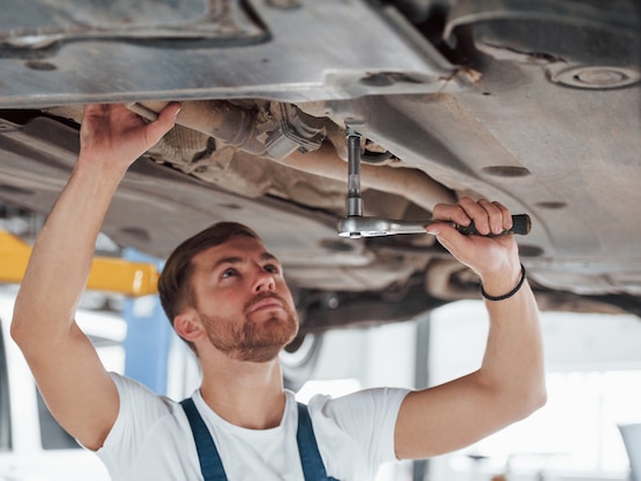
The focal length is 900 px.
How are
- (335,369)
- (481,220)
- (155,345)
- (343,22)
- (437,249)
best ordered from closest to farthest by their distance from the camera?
(343,22) → (481,220) → (437,249) → (155,345) → (335,369)

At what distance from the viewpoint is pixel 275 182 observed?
1.93 m

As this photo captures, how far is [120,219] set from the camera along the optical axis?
6.87 ft

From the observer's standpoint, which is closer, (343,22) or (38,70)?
(343,22)

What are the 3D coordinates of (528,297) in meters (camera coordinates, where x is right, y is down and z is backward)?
(0.40, 0.11, -1.73)

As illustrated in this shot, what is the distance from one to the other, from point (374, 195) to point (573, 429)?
328 inches

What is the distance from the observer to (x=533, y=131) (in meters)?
1.18

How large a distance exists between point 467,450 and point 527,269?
7.89 m

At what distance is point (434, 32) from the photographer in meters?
0.92

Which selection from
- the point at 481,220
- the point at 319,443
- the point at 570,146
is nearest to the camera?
the point at 570,146

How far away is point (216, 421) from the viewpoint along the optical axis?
5.81ft

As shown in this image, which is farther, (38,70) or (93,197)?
(93,197)

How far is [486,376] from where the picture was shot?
1.79 metres

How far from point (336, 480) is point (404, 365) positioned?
10.5 metres

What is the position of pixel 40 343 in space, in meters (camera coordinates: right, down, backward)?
(-0.47, 0.17, -1.50)

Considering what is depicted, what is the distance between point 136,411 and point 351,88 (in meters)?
0.91

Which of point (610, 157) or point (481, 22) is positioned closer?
point (481, 22)

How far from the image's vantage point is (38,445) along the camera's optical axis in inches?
138

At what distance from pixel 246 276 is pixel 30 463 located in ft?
6.46

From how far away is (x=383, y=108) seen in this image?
3.81ft

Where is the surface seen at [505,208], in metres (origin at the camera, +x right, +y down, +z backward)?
(0.31, -0.05, -1.51)

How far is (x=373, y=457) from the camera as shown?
1.83m

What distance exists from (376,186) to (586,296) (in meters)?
1.03
